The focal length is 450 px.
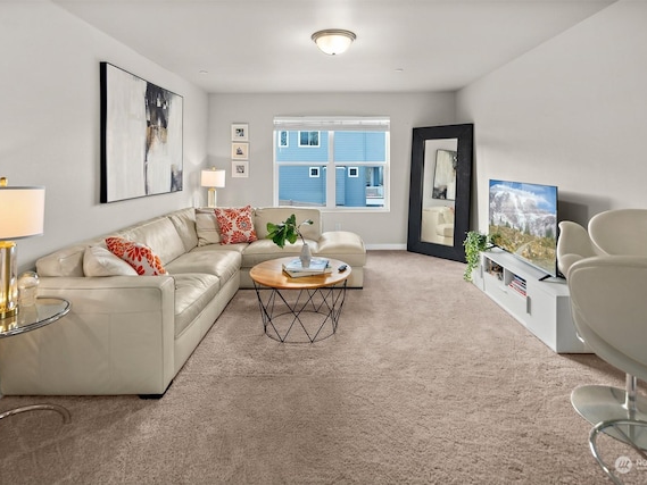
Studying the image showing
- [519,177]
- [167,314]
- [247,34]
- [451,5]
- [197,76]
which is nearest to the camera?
[167,314]

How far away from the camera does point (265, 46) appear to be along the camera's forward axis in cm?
428

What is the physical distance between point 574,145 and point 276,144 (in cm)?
452

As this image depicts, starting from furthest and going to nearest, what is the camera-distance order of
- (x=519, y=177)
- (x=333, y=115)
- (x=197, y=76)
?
(x=333, y=115)
(x=197, y=76)
(x=519, y=177)

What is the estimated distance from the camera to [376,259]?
642 cm

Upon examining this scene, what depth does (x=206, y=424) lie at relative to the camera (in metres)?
2.23

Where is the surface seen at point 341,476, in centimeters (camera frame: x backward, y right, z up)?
(-182, 7, -94)

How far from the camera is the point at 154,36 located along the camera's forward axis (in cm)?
397

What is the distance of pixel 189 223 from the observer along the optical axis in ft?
16.9

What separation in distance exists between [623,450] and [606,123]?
91.9 inches

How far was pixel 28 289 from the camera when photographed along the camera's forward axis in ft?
7.62

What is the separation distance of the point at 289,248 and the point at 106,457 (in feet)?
10.1

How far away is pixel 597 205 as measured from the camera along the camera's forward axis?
11.1ft

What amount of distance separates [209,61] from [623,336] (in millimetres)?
4671

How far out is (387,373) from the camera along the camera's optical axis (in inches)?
109

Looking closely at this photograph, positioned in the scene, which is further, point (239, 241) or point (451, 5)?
point (239, 241)

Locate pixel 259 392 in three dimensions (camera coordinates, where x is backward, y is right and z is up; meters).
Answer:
(-2.54, -0.35, -0.84)

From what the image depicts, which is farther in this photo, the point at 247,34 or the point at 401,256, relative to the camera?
the point at 401,256

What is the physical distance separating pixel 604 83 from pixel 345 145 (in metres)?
4.31

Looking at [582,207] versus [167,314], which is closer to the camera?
[167,314]

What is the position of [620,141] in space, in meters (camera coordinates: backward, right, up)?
(-3.11, 2.07, 0.70)

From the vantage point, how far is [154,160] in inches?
189

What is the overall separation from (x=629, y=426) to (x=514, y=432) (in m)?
0.55
